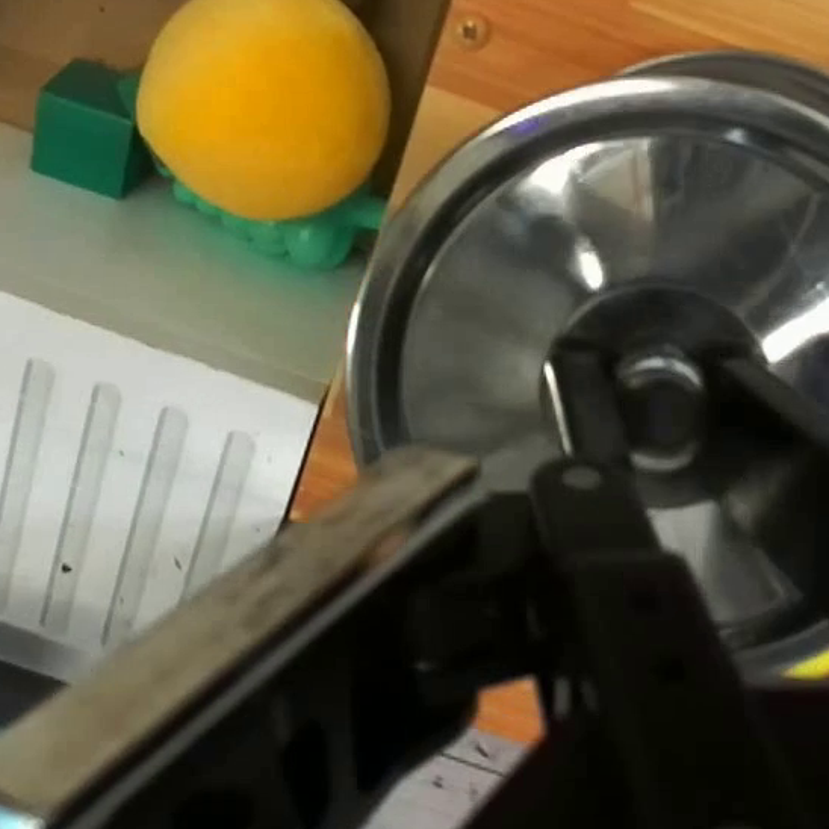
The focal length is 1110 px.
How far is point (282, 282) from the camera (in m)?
0.344
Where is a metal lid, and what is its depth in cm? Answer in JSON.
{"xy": [666, 214], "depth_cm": 17.5}
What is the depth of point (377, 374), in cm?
18.9
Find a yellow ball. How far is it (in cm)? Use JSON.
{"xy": [263, 80], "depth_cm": 28.3}
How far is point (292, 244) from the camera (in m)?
0.349
